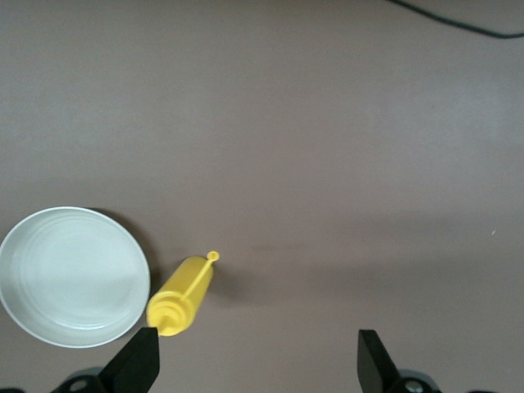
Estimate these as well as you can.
The axial distance from the jaws to the yellow squeeze bottle at <173, 307> is 0.170 meters.
From the hand's current position, the yellow squeeze bottle at <173, 307> is to the left.
